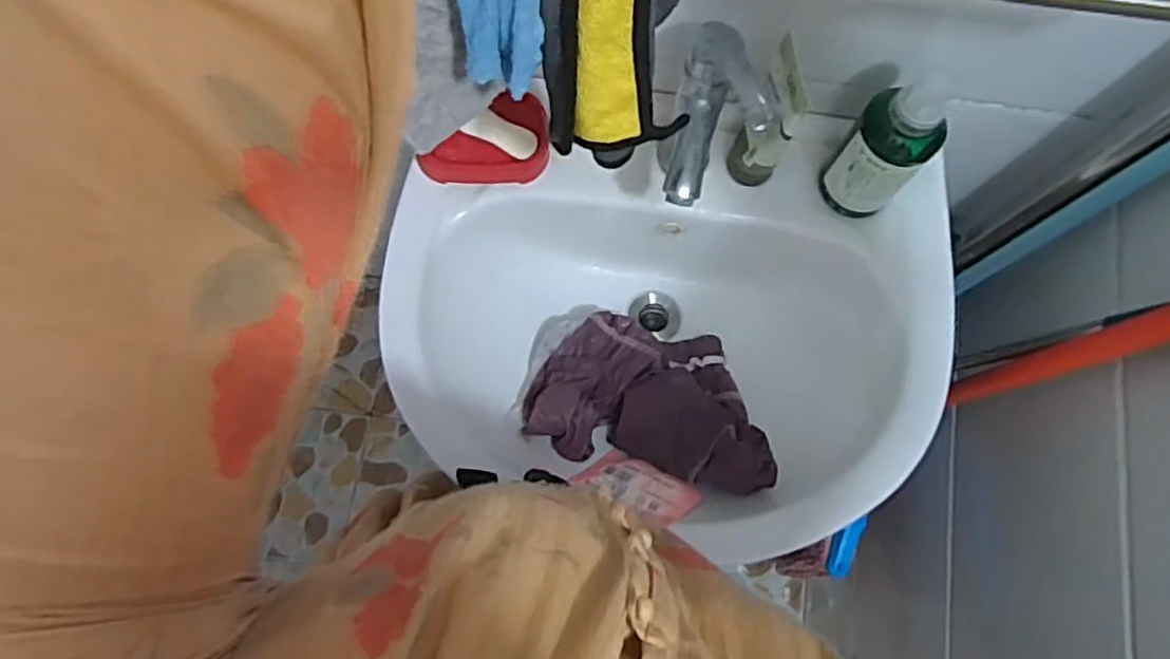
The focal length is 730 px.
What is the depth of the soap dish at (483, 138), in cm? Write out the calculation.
Edge pixels: (417, 155), (550, 155)
Real size ≈ 13.3 cm
Size in the image = 550 - 417 = 133 px
Distance from the camera = focal length · real size / size in the image = 730 · 13.3 / 133 = 73.0 cm
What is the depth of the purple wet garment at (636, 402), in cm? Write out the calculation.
Edge pixels: (521, 405), (773, 455)
Real size ≈ 25.9 cm
Size in the image = √((773 - 521)² + (455 - 405)²) = 257 px
Distance from the camera = focal length · real size / size in the image = 730 · 25.9 / 257 = 73.6 cm
